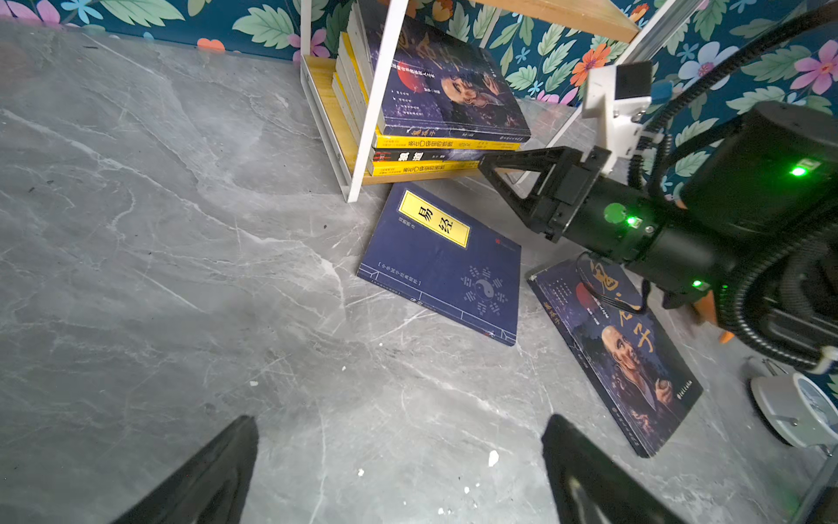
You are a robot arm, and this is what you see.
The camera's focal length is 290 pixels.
Which side edge, left or right, could the dark paperback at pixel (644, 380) reach only after the longer sideways trip? left
Which side of the navy book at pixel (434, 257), right or left, should a spoon go if it must sit between the navy book and the dark paperback in the picture? right
From the camera's view, which way, left or right, would the navy book need to slide to meet the gripper? left
